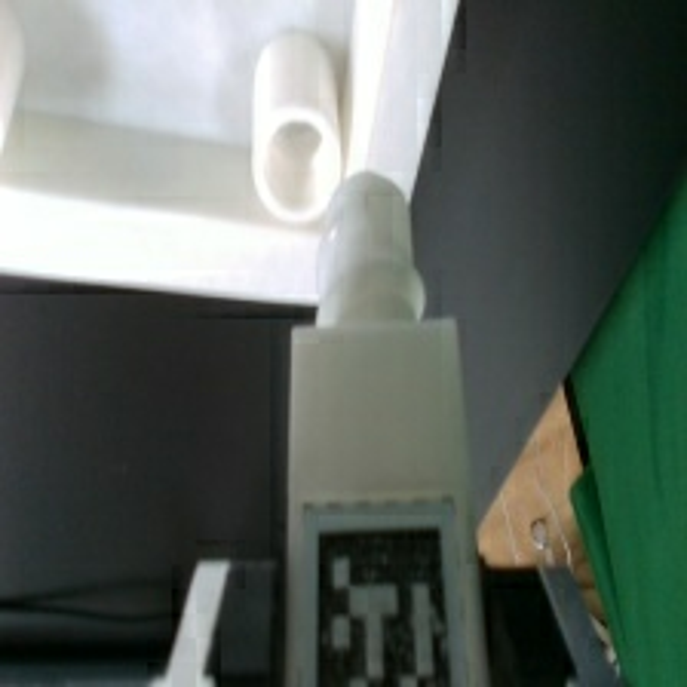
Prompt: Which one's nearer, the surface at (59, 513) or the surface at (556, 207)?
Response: The surface at (556, 207)

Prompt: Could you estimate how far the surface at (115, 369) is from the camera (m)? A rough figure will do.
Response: ~0.28 m

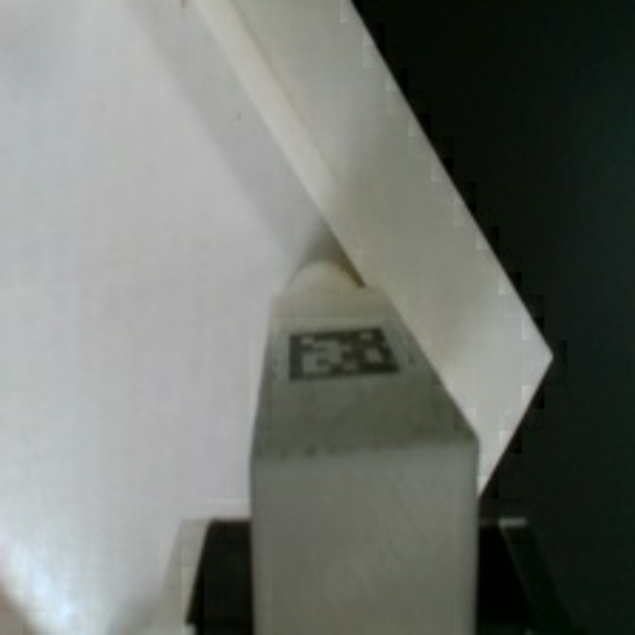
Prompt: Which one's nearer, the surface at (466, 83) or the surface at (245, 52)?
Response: The surface at (245, 52)

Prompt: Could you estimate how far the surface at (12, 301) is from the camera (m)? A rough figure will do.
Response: ~0.14 m

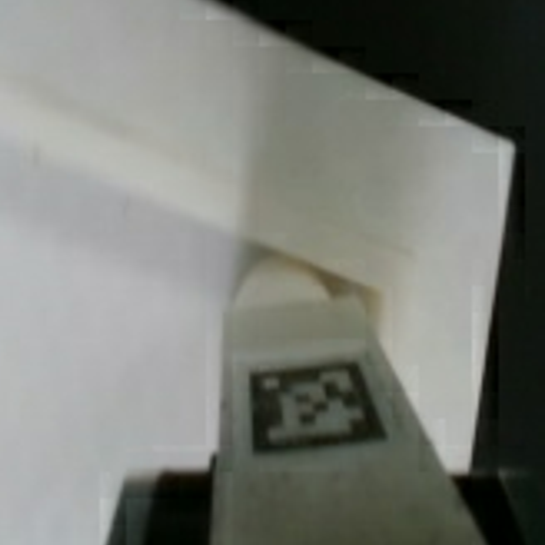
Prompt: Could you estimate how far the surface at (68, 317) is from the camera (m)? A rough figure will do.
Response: ~0.15 m

